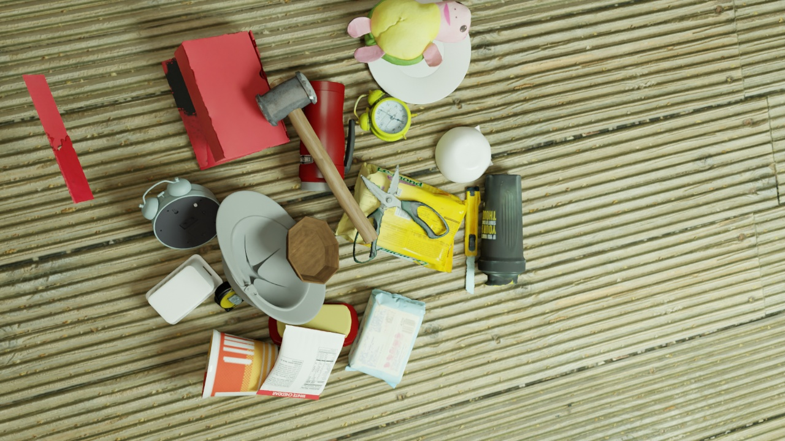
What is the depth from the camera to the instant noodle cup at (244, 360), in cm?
106.1
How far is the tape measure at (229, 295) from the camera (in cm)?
106.9
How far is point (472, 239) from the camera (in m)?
1.15
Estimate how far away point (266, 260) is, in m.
0.98
